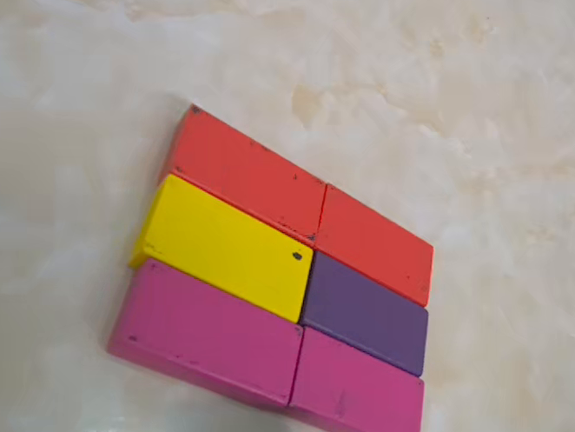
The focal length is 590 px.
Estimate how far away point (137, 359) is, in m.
0.18
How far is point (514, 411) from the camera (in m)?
0.29
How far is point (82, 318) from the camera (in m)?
0.18
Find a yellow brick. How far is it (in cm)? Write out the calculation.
Position in the image: (201, 235)
Edges: (147, 218), (307, 274)
Size in pixels = sqrt((307 - 147)^2 + (274 - 218)^2) = 170 px
Actual size ≈ 6.0 cm
Distance from the camera = focal length * actual size / size in pixels = 590 * 6.0 / 170 = 20.8 cm
